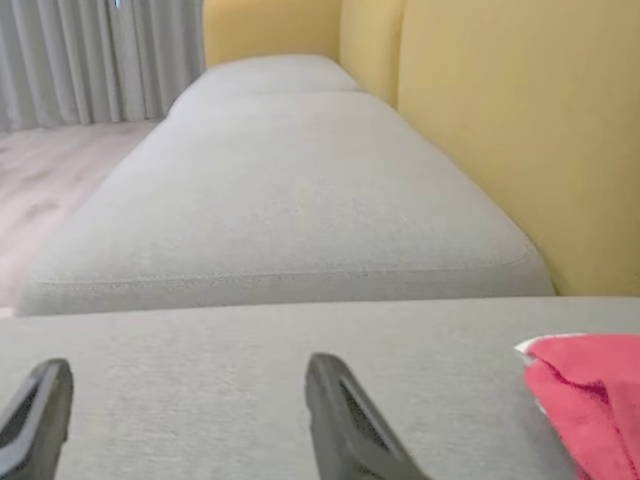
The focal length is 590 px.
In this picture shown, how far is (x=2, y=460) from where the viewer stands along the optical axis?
2.85 inches

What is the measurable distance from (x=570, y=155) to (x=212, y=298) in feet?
1.232

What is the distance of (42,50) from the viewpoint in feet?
11.267

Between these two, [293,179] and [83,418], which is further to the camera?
[293,179]

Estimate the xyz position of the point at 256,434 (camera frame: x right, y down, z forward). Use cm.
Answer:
(-2.8, 9.1, 26.8)

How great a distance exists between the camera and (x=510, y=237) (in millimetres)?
645

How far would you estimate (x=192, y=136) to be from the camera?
3.404ft

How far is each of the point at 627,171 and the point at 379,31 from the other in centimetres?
125.3

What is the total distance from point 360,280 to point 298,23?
7.599 ft

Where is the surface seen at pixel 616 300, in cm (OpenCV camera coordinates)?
(20.3, 4.5, 45.9)

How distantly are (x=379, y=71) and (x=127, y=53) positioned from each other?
232.0 centimetres

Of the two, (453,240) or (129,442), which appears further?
(453,240)

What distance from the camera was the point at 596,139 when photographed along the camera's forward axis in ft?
2.003

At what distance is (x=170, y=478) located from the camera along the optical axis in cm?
23.7

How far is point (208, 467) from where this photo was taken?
0.245m

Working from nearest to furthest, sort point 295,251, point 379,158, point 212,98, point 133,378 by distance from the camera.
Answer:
point 133,378 → point 295,251 → point 379,158 → point 212,98

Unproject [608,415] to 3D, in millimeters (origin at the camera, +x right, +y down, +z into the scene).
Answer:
(109, 68, 244)

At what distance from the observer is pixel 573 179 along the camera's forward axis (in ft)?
2.109

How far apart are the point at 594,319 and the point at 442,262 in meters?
0.188

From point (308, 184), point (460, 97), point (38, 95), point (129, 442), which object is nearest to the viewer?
point (129, 442)

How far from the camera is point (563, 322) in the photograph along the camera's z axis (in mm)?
404

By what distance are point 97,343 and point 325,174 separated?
46.8 centimetres

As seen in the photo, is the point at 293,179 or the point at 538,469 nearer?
the point at 538,469
